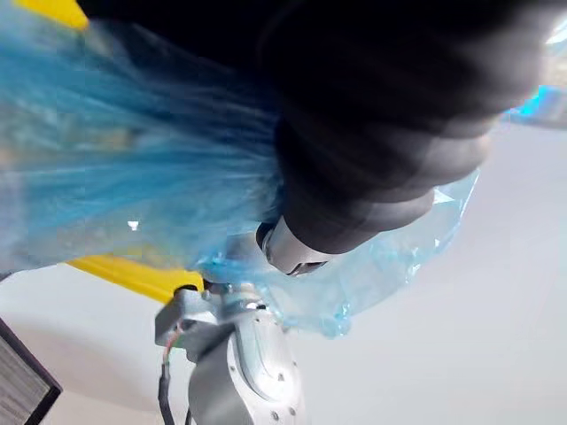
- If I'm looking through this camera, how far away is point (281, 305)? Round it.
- 20 cm.
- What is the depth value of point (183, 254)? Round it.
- 12 cm.
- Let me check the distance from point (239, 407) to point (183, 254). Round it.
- 9 cm.
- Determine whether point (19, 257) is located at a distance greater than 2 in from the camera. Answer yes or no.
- Yes.
